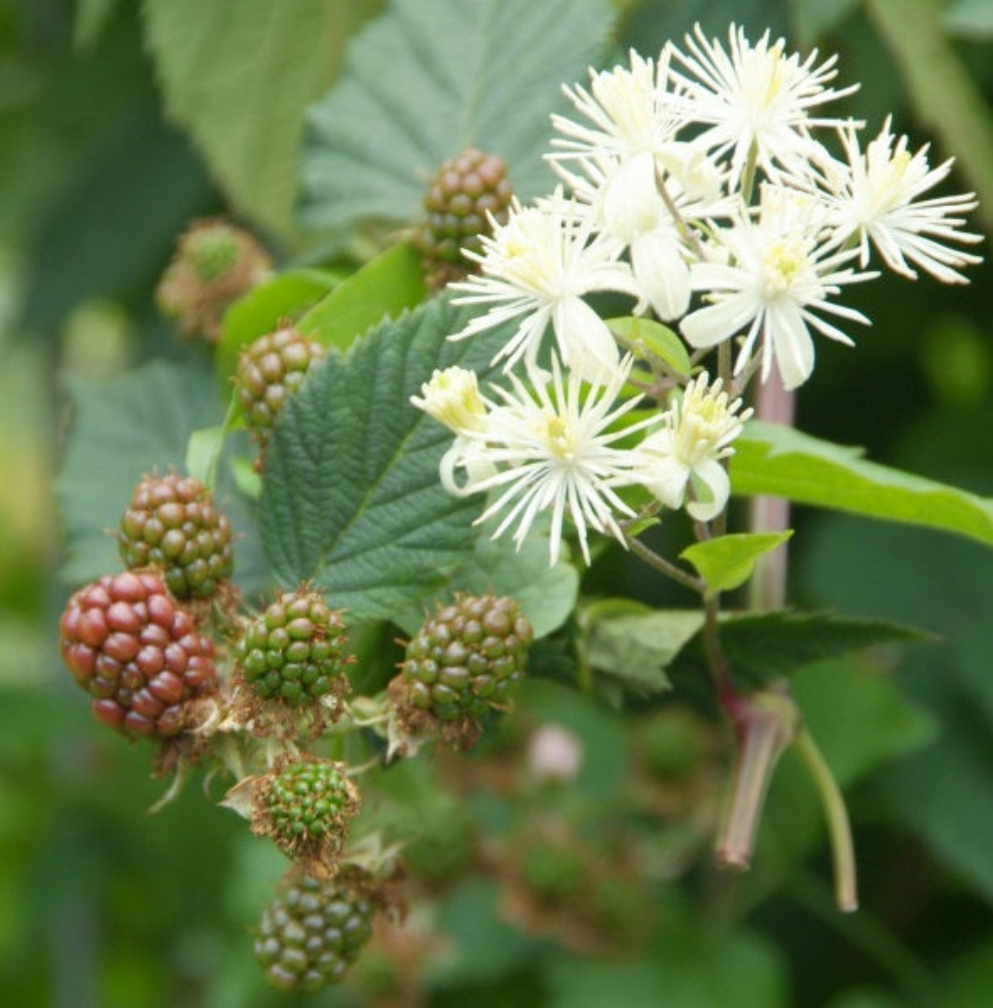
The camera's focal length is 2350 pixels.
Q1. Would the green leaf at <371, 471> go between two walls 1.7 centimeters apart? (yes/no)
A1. no

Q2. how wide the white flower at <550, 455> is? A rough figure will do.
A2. 2 centimeters

